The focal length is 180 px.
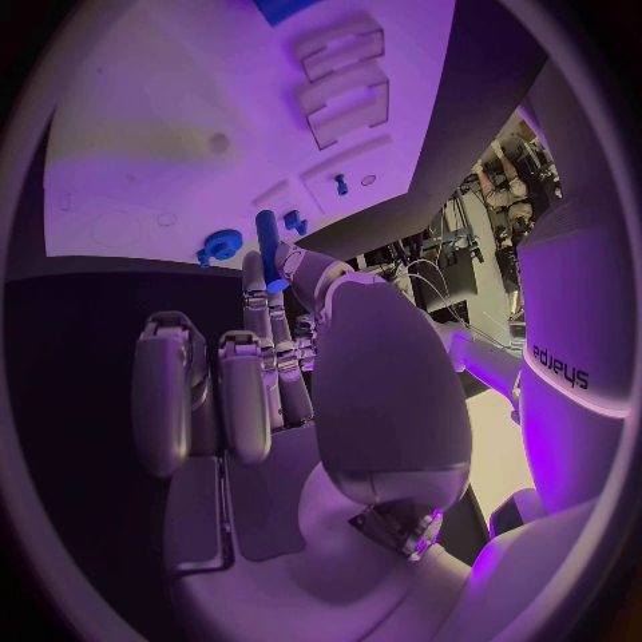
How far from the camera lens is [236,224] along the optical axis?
0.224 metres

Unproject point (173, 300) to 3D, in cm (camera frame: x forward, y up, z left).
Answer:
(29.7, 3.3, 28.9)

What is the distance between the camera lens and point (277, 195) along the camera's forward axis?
0.651ft

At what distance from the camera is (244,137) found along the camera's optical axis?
0.111 m

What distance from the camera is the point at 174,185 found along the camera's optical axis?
0.115 metres

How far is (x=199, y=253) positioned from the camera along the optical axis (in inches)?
9.47

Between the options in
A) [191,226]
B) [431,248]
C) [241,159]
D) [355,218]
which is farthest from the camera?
[431,248]

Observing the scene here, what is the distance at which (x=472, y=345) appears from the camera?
1.269 feet

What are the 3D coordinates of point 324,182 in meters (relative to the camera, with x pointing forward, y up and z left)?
(0.198, 0.137, -0.010)

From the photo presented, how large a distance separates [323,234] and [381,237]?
0.264 metres

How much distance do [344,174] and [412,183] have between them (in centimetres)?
17.5

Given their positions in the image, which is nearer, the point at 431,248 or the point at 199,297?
the point at 199,297

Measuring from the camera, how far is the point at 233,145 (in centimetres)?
11.3

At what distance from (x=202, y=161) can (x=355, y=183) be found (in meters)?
0.189

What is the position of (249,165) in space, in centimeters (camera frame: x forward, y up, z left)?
(14.2, 11.9, 6.4)

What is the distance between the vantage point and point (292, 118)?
4.39 inches

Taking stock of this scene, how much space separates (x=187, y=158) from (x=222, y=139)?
3.1cm

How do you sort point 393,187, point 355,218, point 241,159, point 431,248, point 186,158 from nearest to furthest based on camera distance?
point 186,158
point 241,159
point 393,187
point 355,218
point 431,248

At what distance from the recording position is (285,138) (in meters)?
0.128

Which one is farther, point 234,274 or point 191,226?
point 234,274

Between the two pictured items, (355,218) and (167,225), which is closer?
(167,225)

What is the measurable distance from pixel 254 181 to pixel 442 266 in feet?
5.204

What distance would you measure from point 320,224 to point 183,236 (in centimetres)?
23.0
